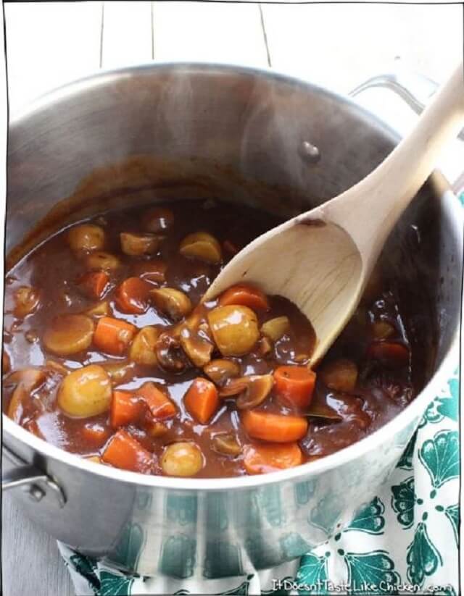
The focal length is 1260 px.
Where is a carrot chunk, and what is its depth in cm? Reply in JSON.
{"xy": [274, 426], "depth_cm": 65.9}
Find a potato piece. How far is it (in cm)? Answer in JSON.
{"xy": [85, 392], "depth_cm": 66.4}
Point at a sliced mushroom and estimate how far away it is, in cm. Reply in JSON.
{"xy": [196, 340], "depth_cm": 69.6}
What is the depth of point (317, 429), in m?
0.673
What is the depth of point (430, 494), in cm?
65.5
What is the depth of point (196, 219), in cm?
79.0
